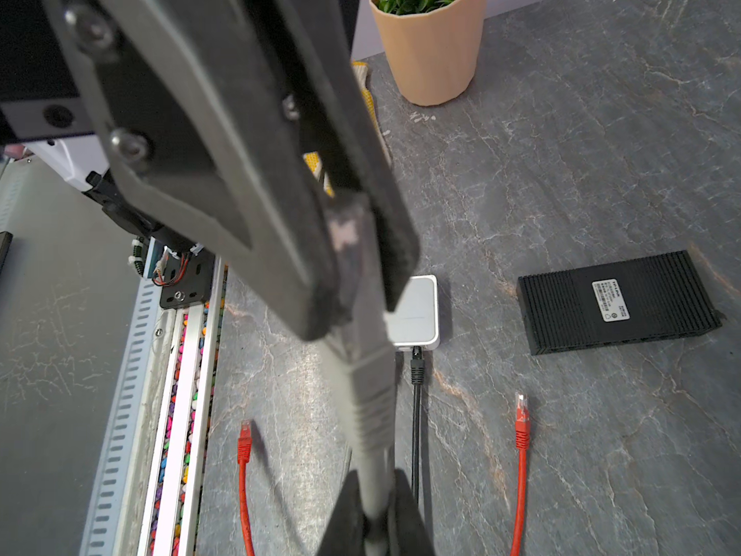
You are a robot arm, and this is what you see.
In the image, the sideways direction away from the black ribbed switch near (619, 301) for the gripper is left.
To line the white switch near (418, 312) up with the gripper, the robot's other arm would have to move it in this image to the left.
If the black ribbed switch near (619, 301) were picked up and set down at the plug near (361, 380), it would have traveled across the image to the left.
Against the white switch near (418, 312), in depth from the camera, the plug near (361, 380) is closer.
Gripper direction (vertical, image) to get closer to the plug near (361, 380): up.
